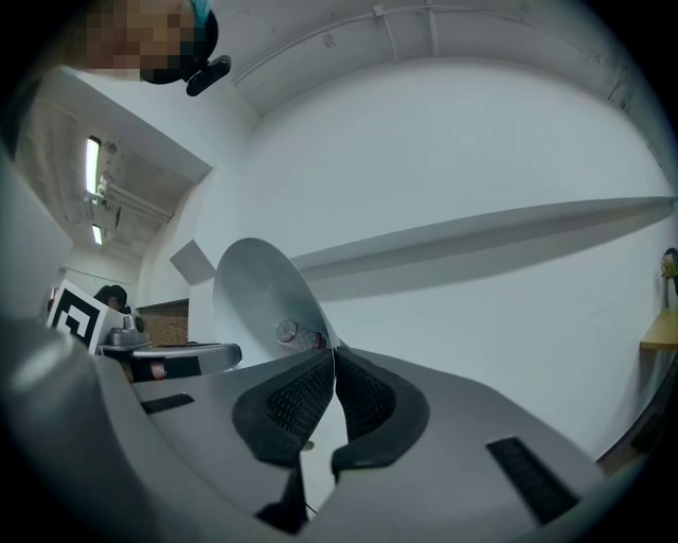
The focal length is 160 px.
Q1. Which sits closer to the camera, the spot at pixel (x=359, y=291) or the spot at pixel (x=321, y=246), in this frame? Tell me briefly.
A1. Looks like the spot at pixel (x=321, y=246).

Q2. does the spot at pixel (x=198, y=311) sit closer to the lens than the spot at pixel (x=371, y=146) does
A2. no

Q3. In the actual world, the spot at pixel (x=198, y=311) is how far from the spot at pixel (x=321, y=246)? Tell me briefly.
A3. They're about 777 mm apart.

